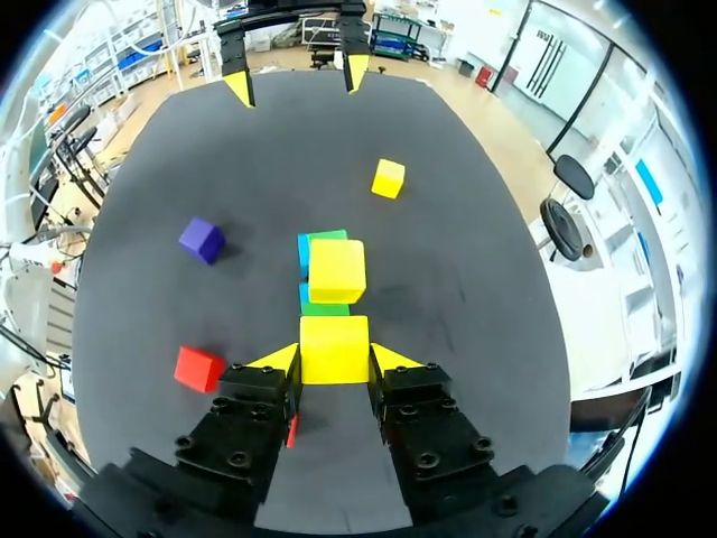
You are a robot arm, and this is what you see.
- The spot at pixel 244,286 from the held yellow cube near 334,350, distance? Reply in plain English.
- The spot at pixel 244,286 and the held yellow cube near 334,350 are 14.1 cm apart.
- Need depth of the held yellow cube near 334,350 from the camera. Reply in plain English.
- The camera is separated from the held yellow cube near 334,350 by 9.6 cm.
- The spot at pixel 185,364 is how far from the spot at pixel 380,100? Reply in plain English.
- Taking depth into account, the spot at pixel 380,100 and the spot at pixel 185,364 are 49.9 cm apart.
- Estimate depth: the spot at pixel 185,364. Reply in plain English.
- Along the camera's viewing axis, the spot at pixel 185,364 is 14.1 cm out.
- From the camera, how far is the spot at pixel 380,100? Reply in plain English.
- The distance from the camera to the spot at pixel 380,100 comes out to 37.9 cm.
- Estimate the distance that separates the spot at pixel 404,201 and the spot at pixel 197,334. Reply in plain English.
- The distance separating the spot at pixel 404,201 and the spot at pixel 197,334 is roughly 26.5 cm.
